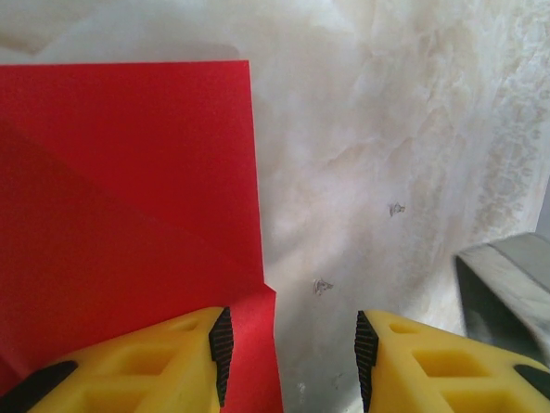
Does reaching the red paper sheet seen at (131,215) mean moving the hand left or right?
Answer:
Confirmed: left.
